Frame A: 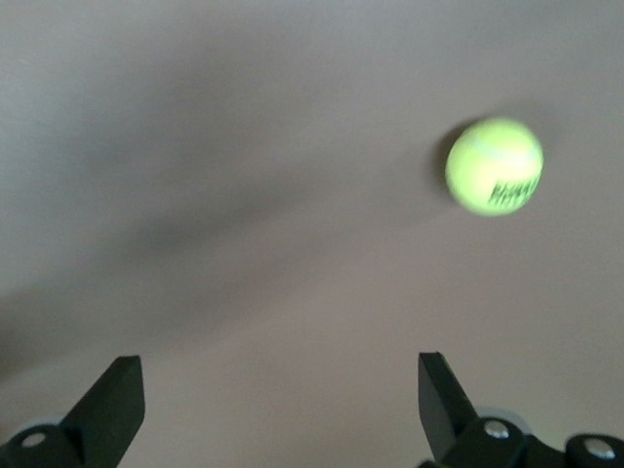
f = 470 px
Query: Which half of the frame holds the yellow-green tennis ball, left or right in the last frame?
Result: right
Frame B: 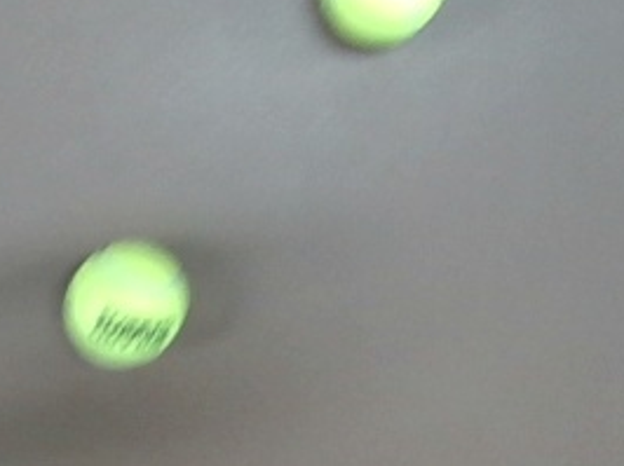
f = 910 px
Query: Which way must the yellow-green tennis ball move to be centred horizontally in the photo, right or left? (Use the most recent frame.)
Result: right
